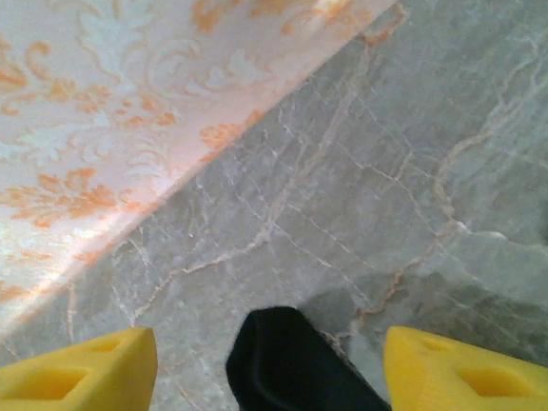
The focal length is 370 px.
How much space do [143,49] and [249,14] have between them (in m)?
0.03

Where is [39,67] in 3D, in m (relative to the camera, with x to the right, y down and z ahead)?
(-0.068, -0.040, 0.106)

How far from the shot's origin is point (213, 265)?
0.16m

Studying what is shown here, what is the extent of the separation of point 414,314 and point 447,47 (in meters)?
0.07

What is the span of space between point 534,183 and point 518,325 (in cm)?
3.3

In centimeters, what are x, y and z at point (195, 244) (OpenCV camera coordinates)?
(-3.5, 1.7, 16.4)

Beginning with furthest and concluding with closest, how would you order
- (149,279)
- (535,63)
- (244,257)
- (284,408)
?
1. (149,279)
2. (244,257)
3. (284,408)
4. (535,63)

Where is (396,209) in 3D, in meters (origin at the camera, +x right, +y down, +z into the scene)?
(0.035, 0.001, 0.106)

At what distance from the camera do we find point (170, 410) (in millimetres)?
171

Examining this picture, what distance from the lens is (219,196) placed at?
0.15 metres

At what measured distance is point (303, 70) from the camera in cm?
12.9

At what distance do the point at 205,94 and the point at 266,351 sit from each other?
0.09 metres

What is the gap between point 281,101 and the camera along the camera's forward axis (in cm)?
13.6

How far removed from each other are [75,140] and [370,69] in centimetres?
10.9

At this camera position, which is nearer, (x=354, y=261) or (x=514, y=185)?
(x=514, y=185)

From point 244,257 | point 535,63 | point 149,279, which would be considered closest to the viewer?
point 535,63

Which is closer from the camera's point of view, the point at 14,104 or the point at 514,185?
the point at 514,185

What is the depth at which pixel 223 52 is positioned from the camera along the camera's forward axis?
124 mm

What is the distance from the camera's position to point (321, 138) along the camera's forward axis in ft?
0.41

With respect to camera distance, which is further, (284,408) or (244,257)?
(244,257)

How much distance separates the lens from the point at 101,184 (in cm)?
17.1

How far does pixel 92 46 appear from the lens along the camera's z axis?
0.346 feet
